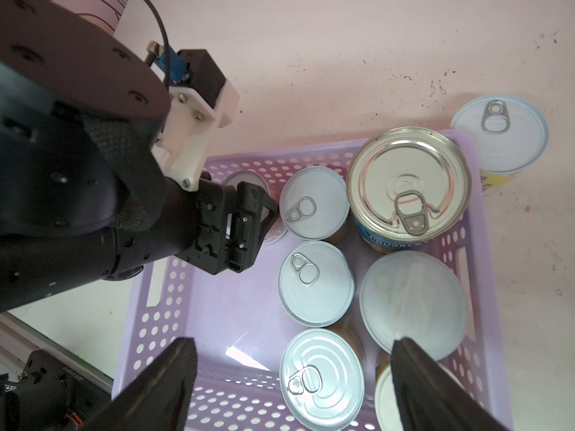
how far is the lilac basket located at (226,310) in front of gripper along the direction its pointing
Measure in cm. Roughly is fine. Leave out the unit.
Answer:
17
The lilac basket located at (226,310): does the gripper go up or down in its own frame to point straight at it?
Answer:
down
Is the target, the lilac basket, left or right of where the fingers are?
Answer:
left
